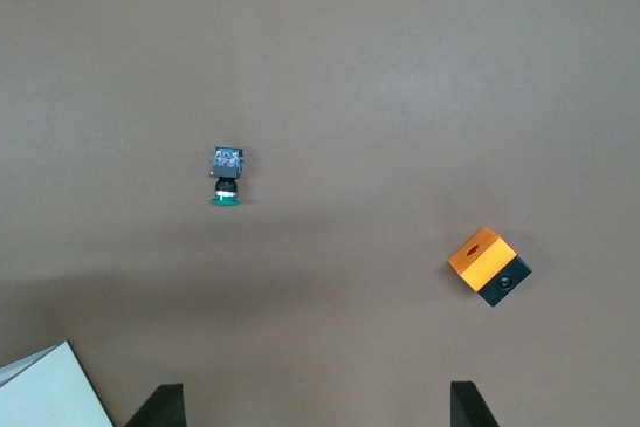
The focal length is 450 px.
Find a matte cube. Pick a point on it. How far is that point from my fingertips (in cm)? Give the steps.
Where the fingertips would meet: at (317, 390), depth ≈ 16.4 cm
Matte cube: at (487, 263), depth ≈ 58.4 cm
Ahead = object depth - fingertip depth = 58.4 - 16.4 = 42.0 cm
Right of the fingertips ≈ 19.1 cm
Down from the fingertips ≈ -1.0 cm
Straight-line distance = sqrt(ahead^2 + right^2 + down^2) = sqrt(42.0^2 + 19.1^2 + (-1.0)^2) = 46.1 cm
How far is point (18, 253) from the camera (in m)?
0.660
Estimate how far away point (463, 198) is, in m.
0.644
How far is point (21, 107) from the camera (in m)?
0.622
